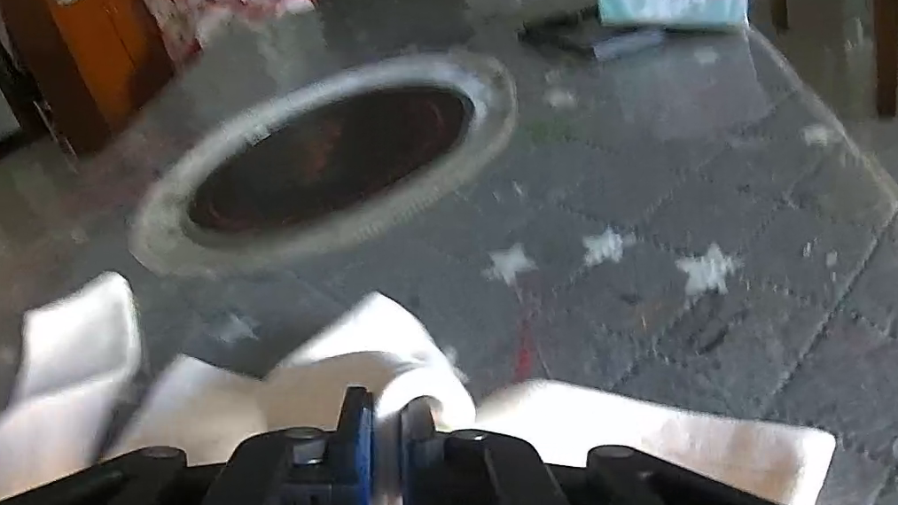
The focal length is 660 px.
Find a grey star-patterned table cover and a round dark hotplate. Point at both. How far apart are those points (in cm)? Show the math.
Grey star-patterned table cover: at (680, 232), depth ≈ 27.9 cm
Round dark hotplate: at (345, 152), depth ≈ 48.5 cm
Gap in the image plane ≈ 17.5 cm
Depth gap = 48.5 - 27.9 = 20.6 cm
Straight-line distance = sqrt(gap in the image plane^2 + depth gap^2) = sqrt(17.5^2 + 20.6^2) = 27.0 cm
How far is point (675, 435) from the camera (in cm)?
17.8
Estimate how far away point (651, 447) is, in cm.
17.8
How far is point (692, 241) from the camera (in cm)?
27.1
